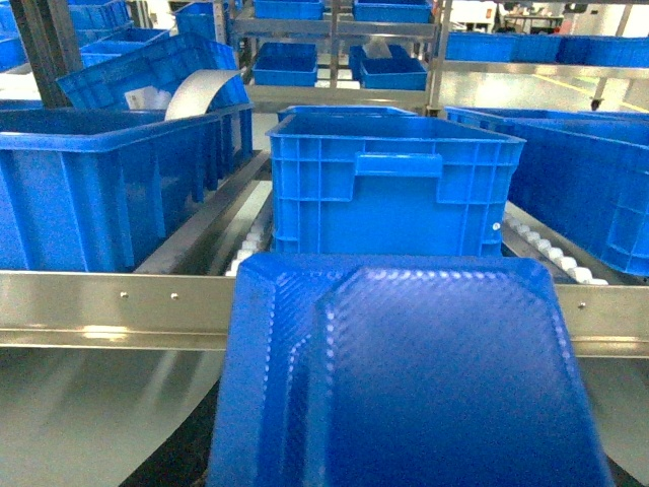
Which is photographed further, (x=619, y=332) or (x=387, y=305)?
(x=619, y=332)

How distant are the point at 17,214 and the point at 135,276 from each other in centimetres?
12.9

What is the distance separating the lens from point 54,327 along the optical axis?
0.475 m

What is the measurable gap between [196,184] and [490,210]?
1.644 ft

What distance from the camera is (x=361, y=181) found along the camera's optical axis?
0.497 metres

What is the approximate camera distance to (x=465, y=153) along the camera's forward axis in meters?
0.483

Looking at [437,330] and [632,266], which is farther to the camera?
[632,266]

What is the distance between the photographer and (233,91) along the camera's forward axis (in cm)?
108.4

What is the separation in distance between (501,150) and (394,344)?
47.4 centimetres

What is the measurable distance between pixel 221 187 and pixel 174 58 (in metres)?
0.280

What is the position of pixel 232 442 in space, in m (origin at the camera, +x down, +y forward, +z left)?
(0.031, 0.067, 0.016)

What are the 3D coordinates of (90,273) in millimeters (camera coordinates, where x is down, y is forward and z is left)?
(21, 449, 266)

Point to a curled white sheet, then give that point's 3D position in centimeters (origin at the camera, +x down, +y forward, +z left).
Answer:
(198, 91), at (-31.7, 79.3, 26.0)

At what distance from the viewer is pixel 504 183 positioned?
503 millimetres

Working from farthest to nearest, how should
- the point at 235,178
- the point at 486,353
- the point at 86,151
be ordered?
1. the point at 235,178
2. the point at 86,151
3. the point at 486,353

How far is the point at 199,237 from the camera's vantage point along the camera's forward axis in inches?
22.24

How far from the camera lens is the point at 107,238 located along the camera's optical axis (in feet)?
1.487

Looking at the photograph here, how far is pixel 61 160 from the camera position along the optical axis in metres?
0.398
